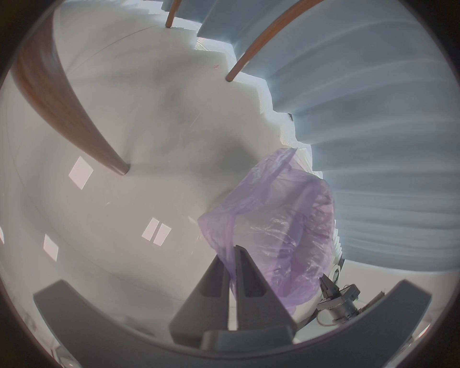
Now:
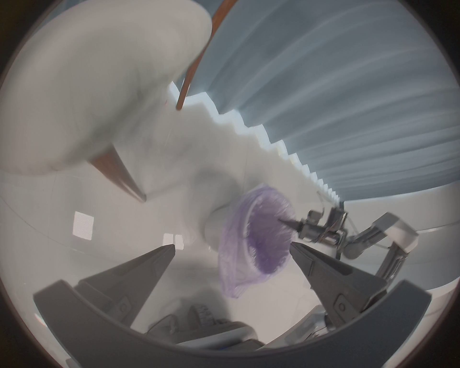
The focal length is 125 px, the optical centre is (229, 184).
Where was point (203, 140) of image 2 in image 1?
[242, 128]
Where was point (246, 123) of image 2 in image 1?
[297, 134]
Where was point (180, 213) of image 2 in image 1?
[170, 213]
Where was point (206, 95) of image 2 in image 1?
[264, 83]
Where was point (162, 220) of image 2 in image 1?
[139, 212]
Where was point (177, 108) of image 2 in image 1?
[227, 79]
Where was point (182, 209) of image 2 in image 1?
[174, 209]
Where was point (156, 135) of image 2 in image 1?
[185, 94]
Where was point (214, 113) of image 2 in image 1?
[267, 106]
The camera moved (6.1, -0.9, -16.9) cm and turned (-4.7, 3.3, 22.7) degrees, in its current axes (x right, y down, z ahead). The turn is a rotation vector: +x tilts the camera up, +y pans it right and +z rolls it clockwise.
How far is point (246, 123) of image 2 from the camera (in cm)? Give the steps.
Match in image 1: (297, 134)
Lens distortion: too large to triangulate
Depth by eye ≈ 63.4 cm
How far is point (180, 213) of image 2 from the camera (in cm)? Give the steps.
Match in image 1: (170, 213)
Lens distortion: too large to triangulate
Depth by eye ≈ 44.6 cm
